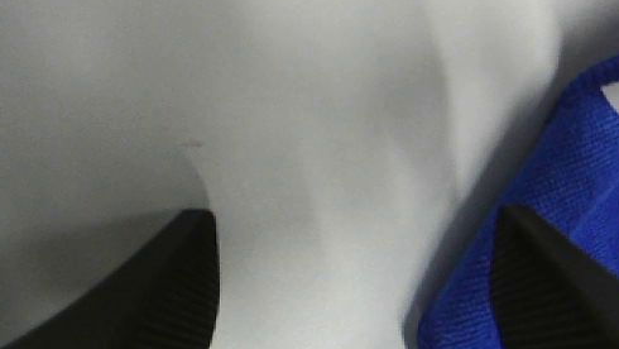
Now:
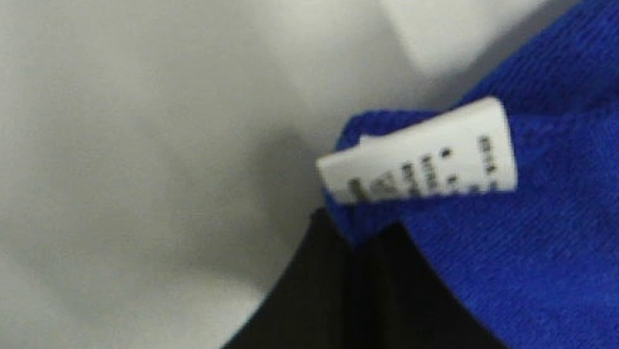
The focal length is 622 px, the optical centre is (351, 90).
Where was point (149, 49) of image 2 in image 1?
out of view
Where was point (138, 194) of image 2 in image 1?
[403, 14]
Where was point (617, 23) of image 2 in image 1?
out of view
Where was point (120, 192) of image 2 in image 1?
[392, 8]
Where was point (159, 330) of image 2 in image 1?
[382, 137]
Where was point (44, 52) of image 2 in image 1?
out of view
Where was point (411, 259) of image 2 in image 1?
on the gripper
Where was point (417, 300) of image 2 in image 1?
on the gripper
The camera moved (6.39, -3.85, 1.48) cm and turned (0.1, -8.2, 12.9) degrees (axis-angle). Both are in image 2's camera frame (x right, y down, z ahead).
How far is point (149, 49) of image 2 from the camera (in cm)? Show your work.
Match in image 1: out of view, so can't triangulate
Depth by eye ≈ 11.0 cm
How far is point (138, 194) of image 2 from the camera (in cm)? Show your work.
Match in image 1: (403, 14)
Lens distortion: small
Corrected for the turn = (403, 14) rotated by (-0.1, 8.2, -12.9) degrees = (475, -6)
Parallax in x = 475 - 138 = 337 px
Pixels from centre = 475 - 351 = 124 px
Depth = (focal length × move right - pixels from centre × move ahead) / parallax = (622 × 6.39 - 124 × 1.48) / 337 = (3974.58 - 183.52) / 337 = 3791.06 / 337 = 11.2 cm
